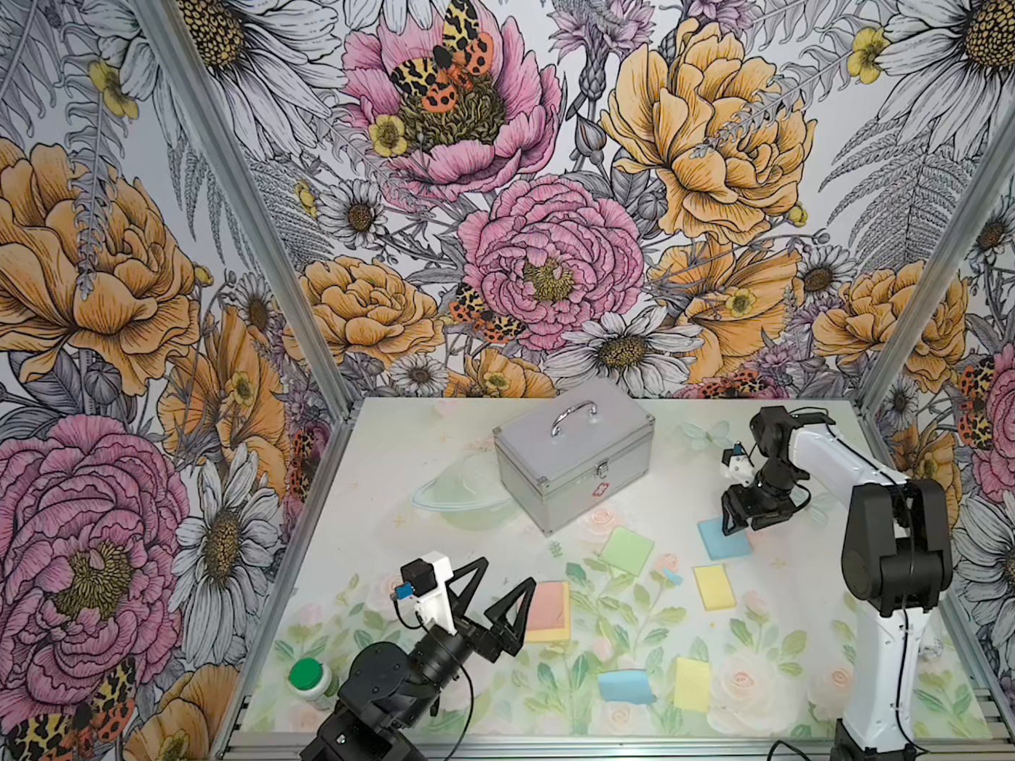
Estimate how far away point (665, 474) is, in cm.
112.3
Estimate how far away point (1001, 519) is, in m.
0.890
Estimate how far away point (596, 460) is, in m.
0.961
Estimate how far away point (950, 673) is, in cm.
86.4
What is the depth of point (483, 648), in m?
0.633
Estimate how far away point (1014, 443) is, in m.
0.861
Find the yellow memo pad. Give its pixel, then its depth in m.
(693, 689), 0.851 m
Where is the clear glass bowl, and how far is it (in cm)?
(474, 495), 108.0 cm
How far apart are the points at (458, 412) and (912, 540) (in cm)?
92.1
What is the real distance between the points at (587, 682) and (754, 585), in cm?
33.3
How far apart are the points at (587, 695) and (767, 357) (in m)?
0.778
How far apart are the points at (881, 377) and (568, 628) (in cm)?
86.5
